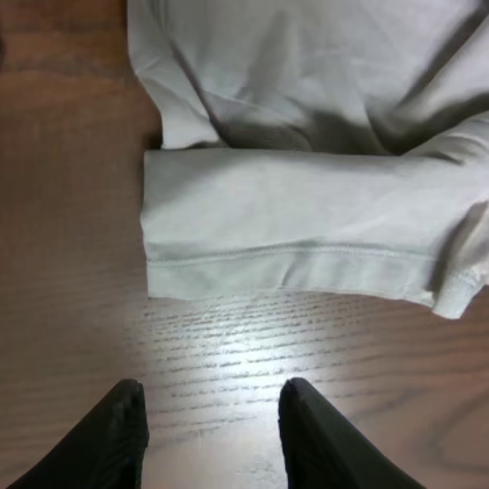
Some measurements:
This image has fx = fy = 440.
* **end effector tip to the cloth seen at (x=402, y=151) distance:** 16 centimetres
